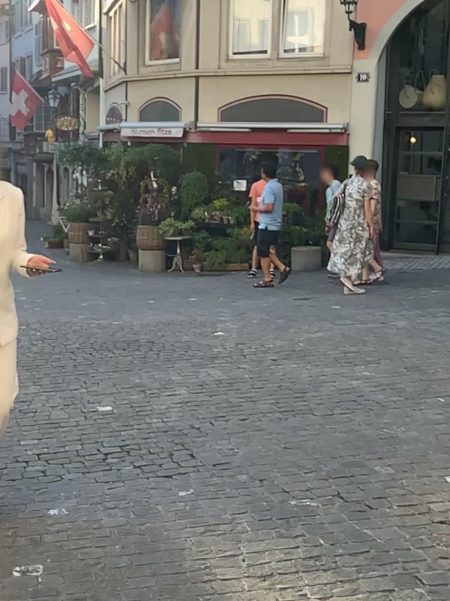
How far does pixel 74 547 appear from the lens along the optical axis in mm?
3587

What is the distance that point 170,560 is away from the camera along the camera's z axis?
345cm

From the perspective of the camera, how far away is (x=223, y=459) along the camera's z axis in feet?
15.3

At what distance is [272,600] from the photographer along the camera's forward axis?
312 cm

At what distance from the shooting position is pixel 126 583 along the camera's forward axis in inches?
128

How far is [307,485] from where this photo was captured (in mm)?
4262

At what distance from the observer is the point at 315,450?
4.78 m
